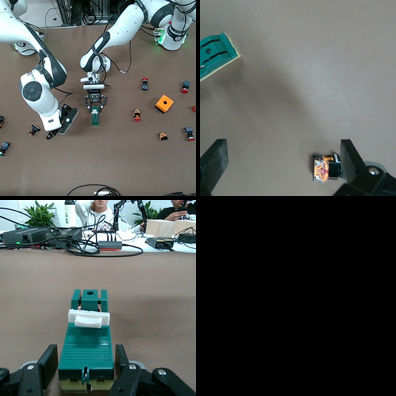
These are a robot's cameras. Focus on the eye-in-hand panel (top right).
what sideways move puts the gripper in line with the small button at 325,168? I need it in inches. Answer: right by 2.3
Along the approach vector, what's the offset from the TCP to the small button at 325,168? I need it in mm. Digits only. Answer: 138
